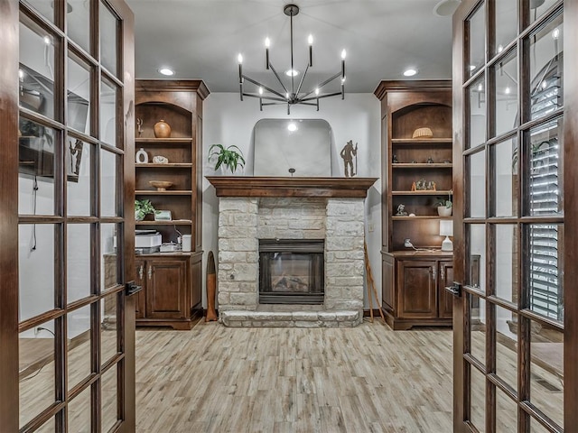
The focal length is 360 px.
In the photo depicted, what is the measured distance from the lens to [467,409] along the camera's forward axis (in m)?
1.66

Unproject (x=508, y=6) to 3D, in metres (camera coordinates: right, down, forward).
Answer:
(0.81, -0.77, 1.33)

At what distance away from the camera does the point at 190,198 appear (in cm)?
466

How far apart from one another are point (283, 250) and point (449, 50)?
111 inches

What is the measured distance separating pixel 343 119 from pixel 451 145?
4.57 feet

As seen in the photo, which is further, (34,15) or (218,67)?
(218,67)

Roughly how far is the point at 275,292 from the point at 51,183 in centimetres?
363

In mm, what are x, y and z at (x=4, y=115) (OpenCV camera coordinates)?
(-750, -268, 958)

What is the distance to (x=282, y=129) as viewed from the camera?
4.68 m

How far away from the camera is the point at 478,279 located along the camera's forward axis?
1561 mm

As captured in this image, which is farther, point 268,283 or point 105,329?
point 268,283

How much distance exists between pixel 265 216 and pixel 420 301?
209 centimetres

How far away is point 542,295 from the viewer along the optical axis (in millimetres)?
1151

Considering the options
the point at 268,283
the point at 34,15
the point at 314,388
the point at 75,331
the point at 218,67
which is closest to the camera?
the point at 34,15

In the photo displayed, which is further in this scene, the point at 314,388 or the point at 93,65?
the point at 314,388

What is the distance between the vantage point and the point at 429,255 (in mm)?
4117

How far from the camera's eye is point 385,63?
384 cm

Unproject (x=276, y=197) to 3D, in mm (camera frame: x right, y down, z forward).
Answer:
(-147, -234, 4367)

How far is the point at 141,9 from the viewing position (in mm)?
2840

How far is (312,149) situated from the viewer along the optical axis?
4.65m

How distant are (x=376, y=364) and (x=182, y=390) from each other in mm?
1602

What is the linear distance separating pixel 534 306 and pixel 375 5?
2490 millimetres

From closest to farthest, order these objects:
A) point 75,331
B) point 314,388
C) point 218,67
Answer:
point 75,331 < point 314,388 < point 218,67
